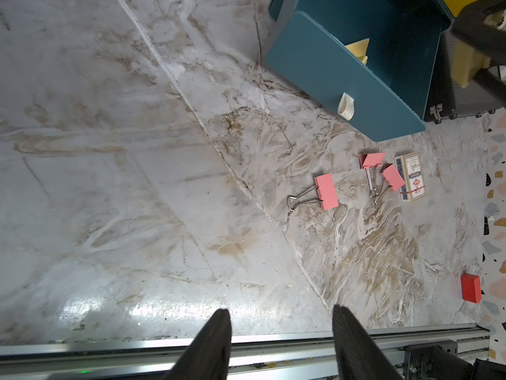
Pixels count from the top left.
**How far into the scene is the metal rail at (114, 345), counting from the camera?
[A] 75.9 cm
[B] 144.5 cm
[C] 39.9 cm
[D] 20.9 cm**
[D] 20.9 cm

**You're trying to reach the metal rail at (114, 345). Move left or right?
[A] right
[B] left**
[B] left

